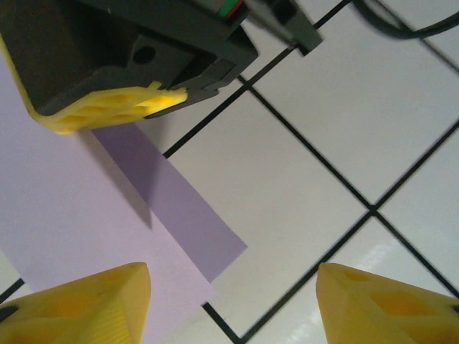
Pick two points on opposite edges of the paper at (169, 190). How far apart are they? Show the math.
Physical size ≈ 2.4 cm
Edge pixels: (150, 207), (183, 179)
Size in the image = √((183 − 150)² + (207 − 179)²) = 43 px
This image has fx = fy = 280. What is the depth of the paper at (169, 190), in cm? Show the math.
Depth = focal length × physical size / size in the image = 280 × 2.4 / 43 = 15.6 cm
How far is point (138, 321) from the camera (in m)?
0.084
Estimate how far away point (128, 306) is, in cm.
7.7
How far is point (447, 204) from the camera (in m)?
0.155
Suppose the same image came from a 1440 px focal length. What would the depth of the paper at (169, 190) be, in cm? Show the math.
Depth = focal length × physical size / size in the image = 1440 × 2.4 / 43 = 80.4 cm
